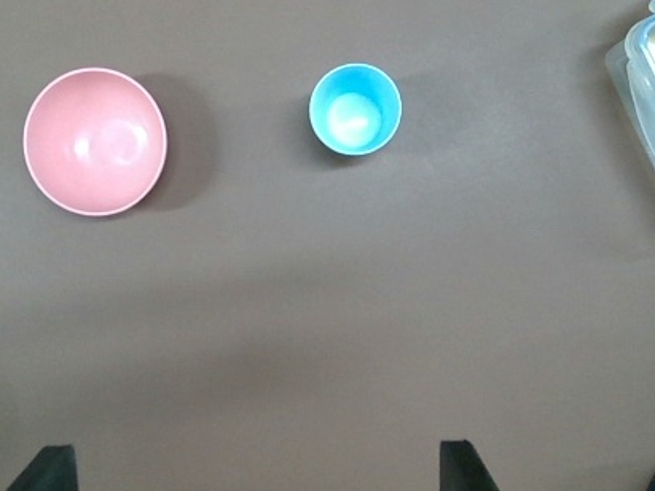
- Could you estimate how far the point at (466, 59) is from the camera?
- Its depth is about 0.584 m.
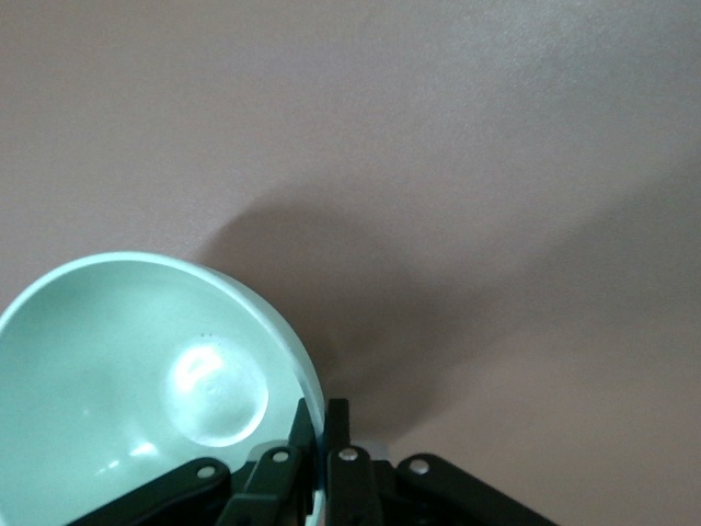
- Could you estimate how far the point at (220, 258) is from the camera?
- Its depth is about 0.209 m.
